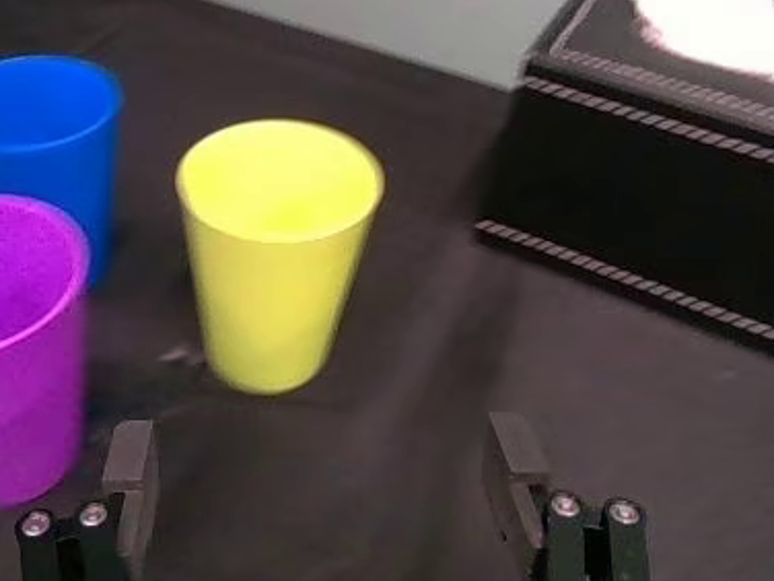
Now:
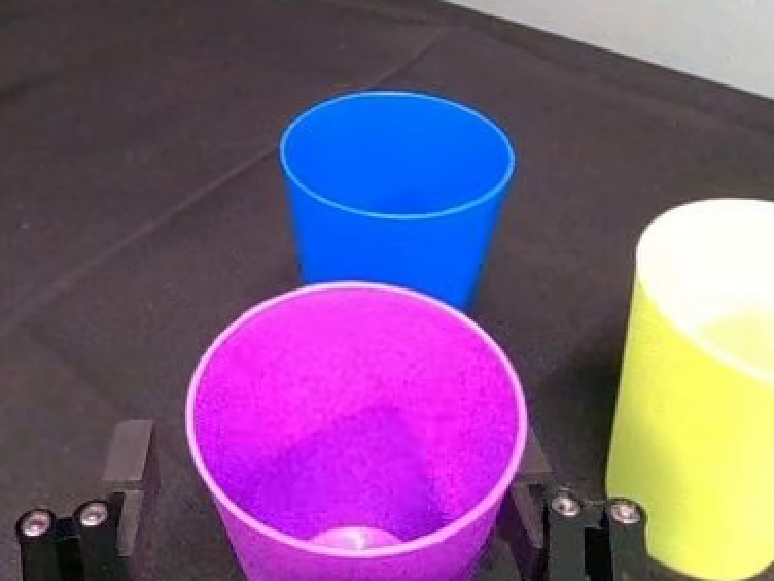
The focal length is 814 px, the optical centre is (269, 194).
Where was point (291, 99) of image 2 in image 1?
out of view
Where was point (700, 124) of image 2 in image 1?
[335, 76]
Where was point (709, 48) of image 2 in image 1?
[391, 16]
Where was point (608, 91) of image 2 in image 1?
[268, 53]
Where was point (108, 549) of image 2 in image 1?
on the gripper
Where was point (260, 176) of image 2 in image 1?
out of view
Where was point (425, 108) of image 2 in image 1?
[62, 68]
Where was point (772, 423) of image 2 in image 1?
[256, 260]
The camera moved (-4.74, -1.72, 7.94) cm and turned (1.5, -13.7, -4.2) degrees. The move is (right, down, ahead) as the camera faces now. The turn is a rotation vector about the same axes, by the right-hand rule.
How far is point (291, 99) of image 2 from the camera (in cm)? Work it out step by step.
Same point in image 1: out of view, so can't triangulate
Depth by eye: about 41.4 cm
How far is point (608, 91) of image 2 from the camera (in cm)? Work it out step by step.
Same point in image 1: (268, 53)
Lens distortion: small
Corrected for the turn = (268, 53) rotated by (-1.5, 13.7, 4.2) degrees = (476, 79)
Disparity in x = 476 - 608 = -132 px
Pixels from centre = 476 - 269 = 207 px
Depth = (focal length * move right - pixels from centre * move ahead) / disparity = (814 * (-4.74) - 207 * 7.94) / (-132) = (-3858.36 - 1643.58) / (-132) = -5501.94 / (-132) = 41.7 cm
